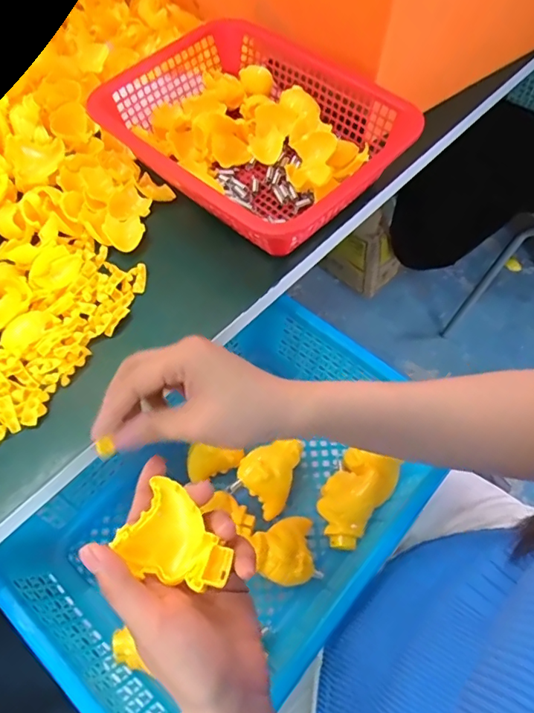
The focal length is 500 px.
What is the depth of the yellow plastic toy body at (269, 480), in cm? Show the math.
Opposite edges: (292, 439), (265, 521)
Real size ≈ 7.8 cm
Apparent size = √((292 − 265)² + (521 − 439)²) = 86 px
Depth = focal length × real size / apparent size = 500 × 7.8 / 86 = 45.3 cm
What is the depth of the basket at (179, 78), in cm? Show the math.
Opposite edges: (152, 54), (356, 199)
Real size ≈ 25.7 cm
Apparent size = √((356 − 152)² + (199 − 54)²) = 250 px
Depth = focal length × real size / apparent size = 500 × 25.7 / 250 = 51.4 cm
